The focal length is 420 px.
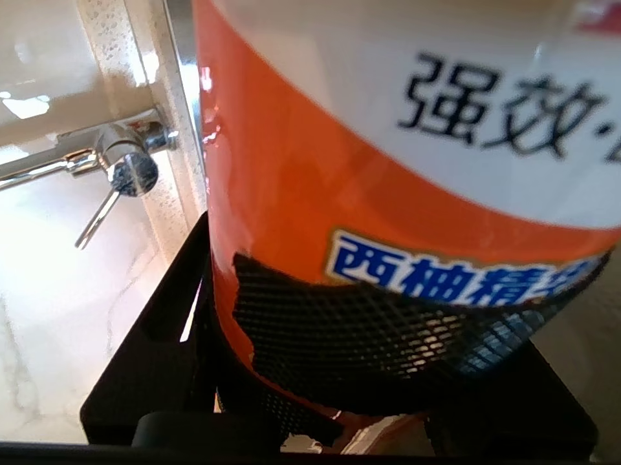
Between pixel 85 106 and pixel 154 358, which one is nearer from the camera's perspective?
pixel 154 358

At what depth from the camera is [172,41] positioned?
0.372 meters

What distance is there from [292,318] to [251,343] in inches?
0.49

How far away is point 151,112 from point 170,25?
8.5cm

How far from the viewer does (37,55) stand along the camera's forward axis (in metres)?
0.389

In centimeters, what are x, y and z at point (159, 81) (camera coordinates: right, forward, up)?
(-15.0, 40.6, 15.1)

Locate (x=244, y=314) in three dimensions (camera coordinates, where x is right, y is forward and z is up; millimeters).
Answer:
(-12, 73, -15)

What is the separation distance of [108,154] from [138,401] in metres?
0.338

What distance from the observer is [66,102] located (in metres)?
0.392

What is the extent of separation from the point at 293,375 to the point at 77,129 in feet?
1.293

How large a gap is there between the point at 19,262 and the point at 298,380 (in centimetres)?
56.4

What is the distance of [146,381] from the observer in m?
0.074

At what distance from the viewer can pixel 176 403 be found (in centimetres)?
7.2

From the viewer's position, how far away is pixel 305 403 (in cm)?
8.0

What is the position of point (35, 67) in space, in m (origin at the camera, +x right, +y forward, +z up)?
(-0.270, 0.390, 0.163)

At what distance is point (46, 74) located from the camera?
15.39 inches

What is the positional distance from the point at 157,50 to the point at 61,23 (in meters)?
0.101

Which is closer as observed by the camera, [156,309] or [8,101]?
[156,309]

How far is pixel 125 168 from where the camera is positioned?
356mm

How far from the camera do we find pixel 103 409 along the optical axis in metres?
0.069
